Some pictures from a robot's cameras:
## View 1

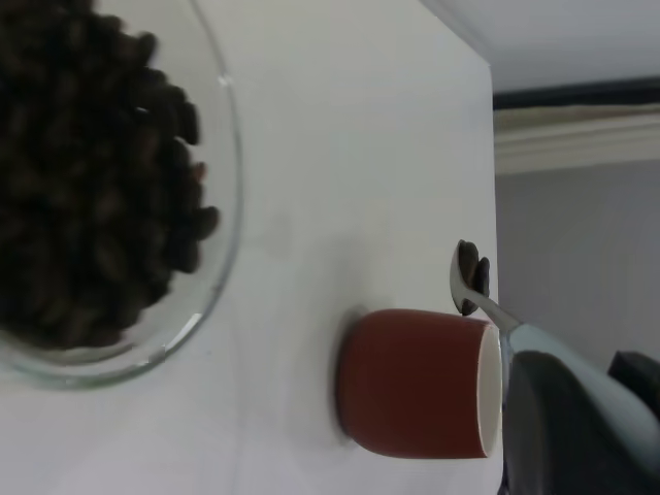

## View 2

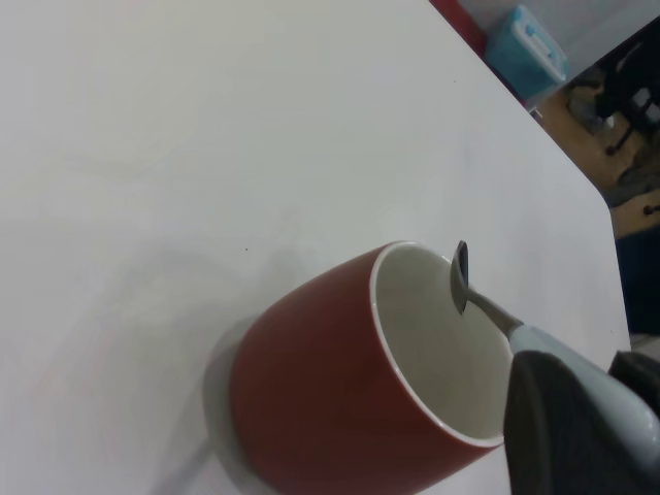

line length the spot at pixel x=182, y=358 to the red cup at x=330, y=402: 3.0 in
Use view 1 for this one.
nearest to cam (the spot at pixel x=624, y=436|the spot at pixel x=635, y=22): The spot at pixel x=624, y=436
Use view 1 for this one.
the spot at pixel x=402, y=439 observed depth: 14.4 in
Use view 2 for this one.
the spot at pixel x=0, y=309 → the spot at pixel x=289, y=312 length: 3.9 in
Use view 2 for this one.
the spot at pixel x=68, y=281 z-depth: 9.4 in
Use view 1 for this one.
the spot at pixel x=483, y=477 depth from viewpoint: 30.5 in
